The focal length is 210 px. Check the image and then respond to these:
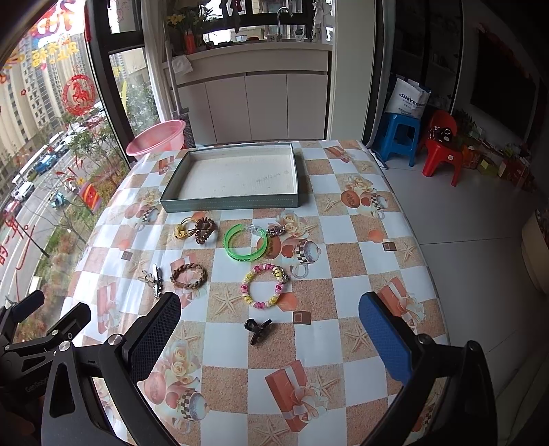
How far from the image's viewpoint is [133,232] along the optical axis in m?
0.395

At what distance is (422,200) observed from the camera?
1.232 m

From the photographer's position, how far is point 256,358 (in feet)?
0.817

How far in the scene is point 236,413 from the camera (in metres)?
0.197

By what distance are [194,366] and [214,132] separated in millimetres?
1656

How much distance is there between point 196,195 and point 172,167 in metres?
0.179

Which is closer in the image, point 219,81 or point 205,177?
point 205,177

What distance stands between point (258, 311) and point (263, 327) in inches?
1.33

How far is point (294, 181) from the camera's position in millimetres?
444

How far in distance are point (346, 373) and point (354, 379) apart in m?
0.017

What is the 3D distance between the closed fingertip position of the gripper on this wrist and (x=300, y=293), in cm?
19.0

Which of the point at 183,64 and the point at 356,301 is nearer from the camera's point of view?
the point at 356,301

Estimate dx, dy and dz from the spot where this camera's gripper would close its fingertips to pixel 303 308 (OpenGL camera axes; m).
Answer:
(0.049, -0.072, -0.161)

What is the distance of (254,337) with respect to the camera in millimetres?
259

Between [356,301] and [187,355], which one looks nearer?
[187,355]

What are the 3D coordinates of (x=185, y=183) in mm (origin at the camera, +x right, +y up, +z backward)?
(-209, 128, -491)

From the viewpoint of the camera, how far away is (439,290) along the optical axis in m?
0.836

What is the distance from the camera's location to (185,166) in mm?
520

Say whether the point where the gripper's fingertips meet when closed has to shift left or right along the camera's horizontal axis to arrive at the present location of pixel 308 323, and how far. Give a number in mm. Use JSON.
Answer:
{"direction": "right", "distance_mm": 55}

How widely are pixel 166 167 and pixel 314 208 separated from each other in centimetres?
43.3

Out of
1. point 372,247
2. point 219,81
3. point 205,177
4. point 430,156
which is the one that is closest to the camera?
point 372,247

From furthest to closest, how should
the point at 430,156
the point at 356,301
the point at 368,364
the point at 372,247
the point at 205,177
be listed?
the point at 430,156, the point at 205,177, the point at 372,247, the point at 356,301, the point at 368,364

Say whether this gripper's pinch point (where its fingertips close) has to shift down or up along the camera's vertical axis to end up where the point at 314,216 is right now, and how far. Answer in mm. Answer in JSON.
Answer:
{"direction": "up", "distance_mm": 71}

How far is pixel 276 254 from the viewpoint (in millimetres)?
352

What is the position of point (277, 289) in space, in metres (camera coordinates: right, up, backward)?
(0.012, -0.081, -0.305)

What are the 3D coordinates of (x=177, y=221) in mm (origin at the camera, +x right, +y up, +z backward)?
(-192, 26, -413)

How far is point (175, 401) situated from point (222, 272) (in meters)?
0.223
